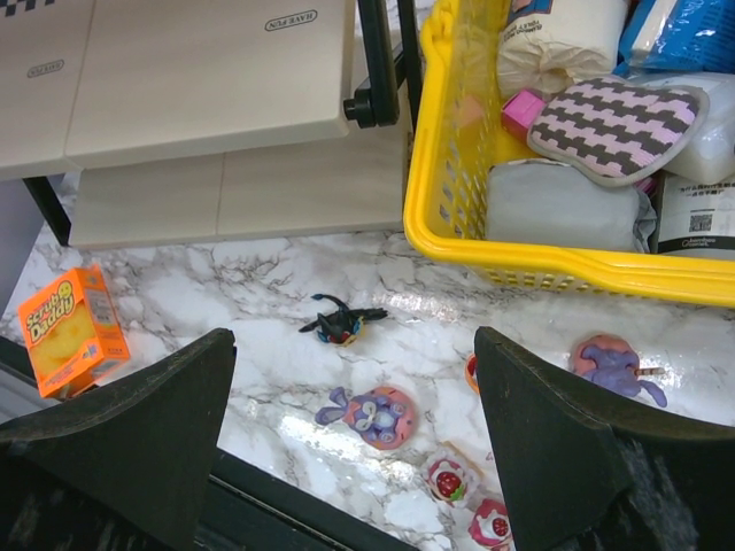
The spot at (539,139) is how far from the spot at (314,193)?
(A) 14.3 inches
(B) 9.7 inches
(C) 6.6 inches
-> B
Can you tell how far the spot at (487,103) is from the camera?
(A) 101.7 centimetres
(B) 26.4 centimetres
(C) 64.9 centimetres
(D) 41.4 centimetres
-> D
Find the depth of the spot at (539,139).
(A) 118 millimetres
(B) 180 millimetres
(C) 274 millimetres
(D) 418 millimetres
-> D
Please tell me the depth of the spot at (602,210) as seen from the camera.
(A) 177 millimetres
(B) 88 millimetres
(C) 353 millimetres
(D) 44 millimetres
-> C
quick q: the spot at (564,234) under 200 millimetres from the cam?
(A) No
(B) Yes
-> A
